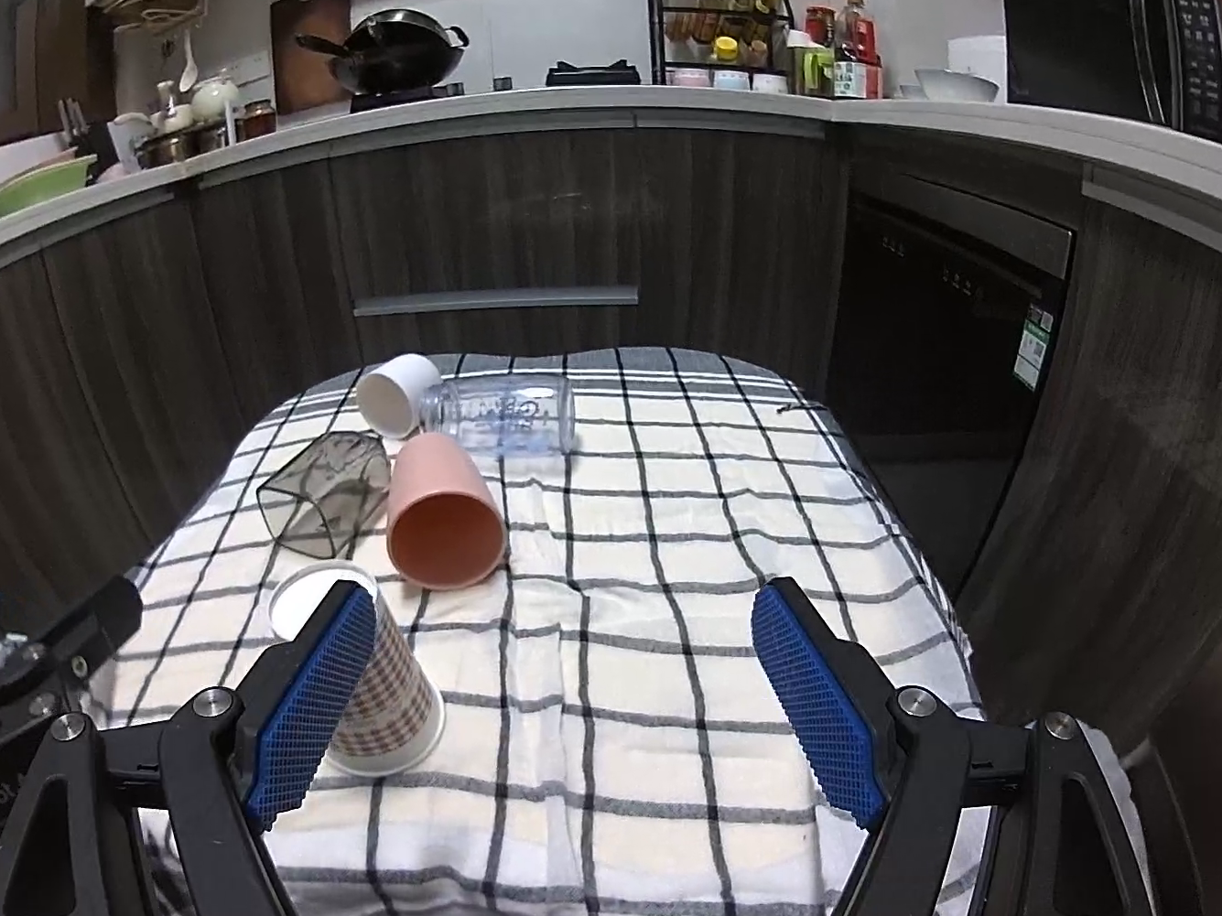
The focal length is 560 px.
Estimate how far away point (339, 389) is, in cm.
63.5
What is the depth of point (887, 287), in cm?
79.6
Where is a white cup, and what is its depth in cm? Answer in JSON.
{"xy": [389, 395], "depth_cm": 50.3}
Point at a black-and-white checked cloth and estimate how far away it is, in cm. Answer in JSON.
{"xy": [618, 816], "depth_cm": 21.6}
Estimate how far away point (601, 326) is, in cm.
112.3
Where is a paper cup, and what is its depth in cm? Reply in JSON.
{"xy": [394, 717], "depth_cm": 22.8}
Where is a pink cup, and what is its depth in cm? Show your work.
Location: (445, 527)
Opposite edges: (387, 511), (499, 511)
Span in the image = 499 − 387 = 112 px
Physical span ≈ 7.1 cm
Depth = focal length × physical span / span in the image = 560 × 7.1 / 112 = 35.5 cm
